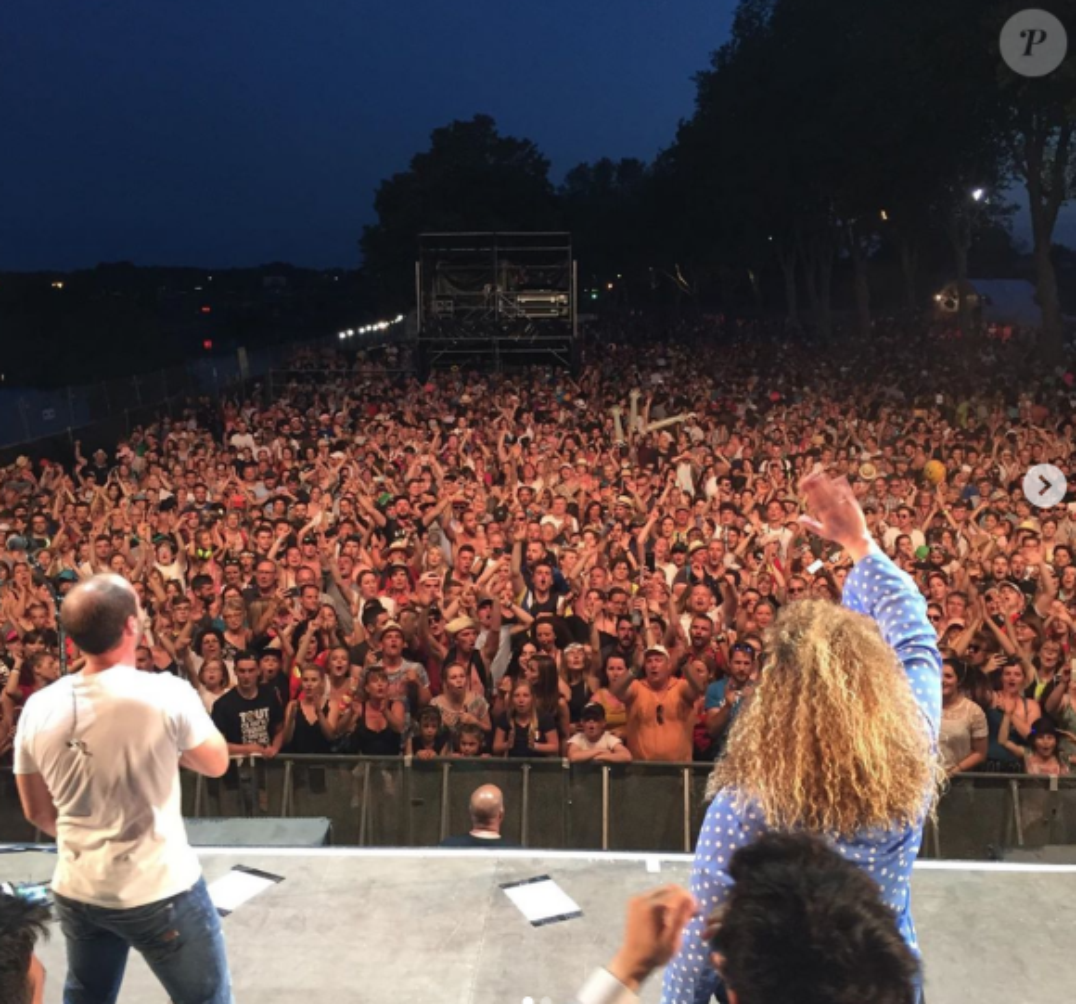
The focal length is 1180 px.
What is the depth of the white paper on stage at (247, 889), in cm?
432.4
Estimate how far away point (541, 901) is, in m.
4.164
